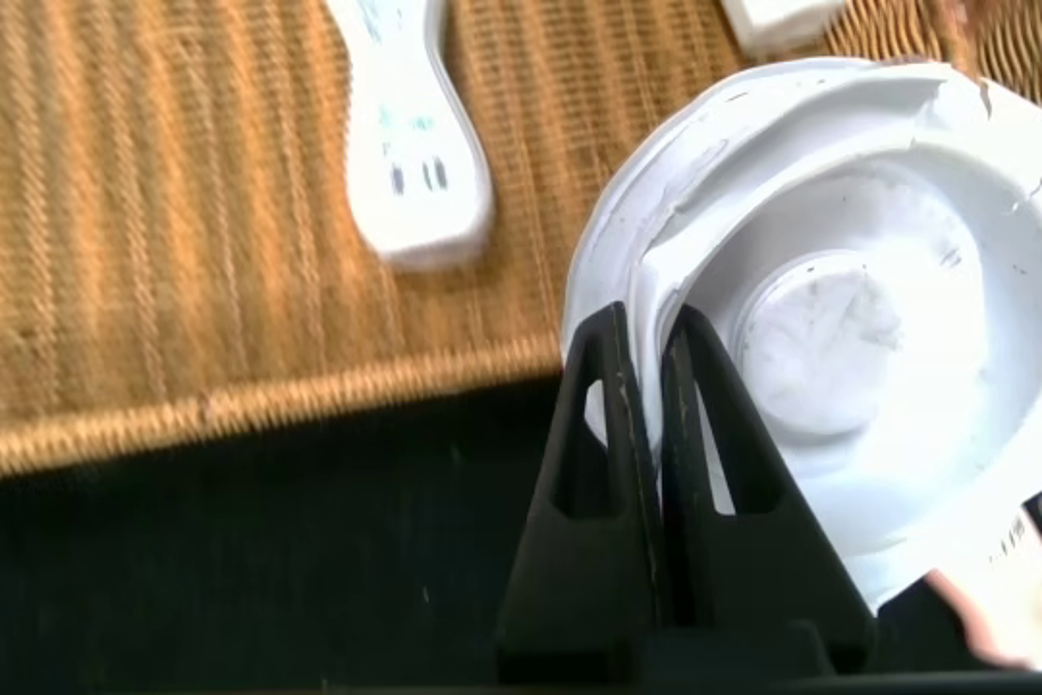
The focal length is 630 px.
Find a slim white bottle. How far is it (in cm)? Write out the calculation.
Pixel: (406, 120)
Endpoints: (345, 139), (472, 125)
Size in pixels = √((472 - 345)² + (139 - 125)²) = 128 px
Actual size ≈ 4.2 cm
Depth = focal length · actual size / size in pixels = 630 · 4.2 / 128 = 20.7 cm
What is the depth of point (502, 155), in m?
0.249
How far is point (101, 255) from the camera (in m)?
0.213
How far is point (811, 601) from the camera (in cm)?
6.6
